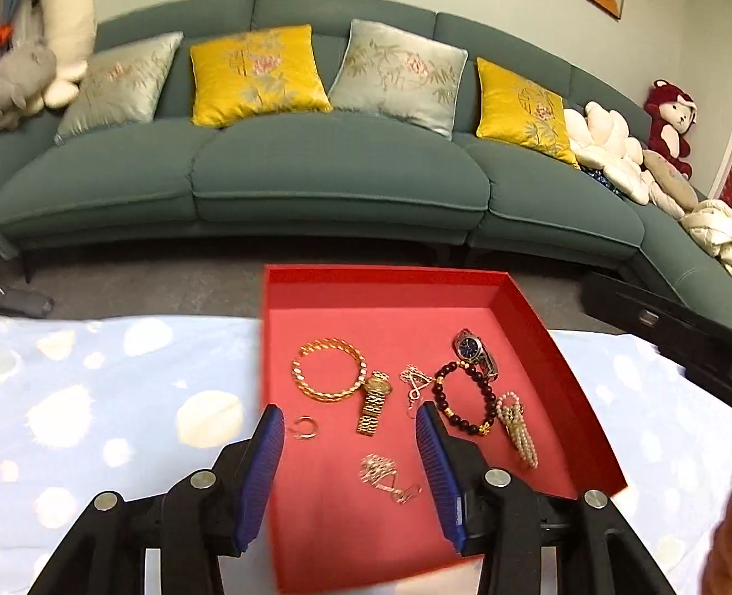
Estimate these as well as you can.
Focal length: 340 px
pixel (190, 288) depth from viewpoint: 87.3 cm.
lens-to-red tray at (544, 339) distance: 27.9 cm.
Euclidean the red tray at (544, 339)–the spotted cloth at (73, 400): 41.1 cm.
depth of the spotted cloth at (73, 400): 19.5 cm.
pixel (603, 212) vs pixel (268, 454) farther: Pixel (603, 212).
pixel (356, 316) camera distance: 32.0 cm.
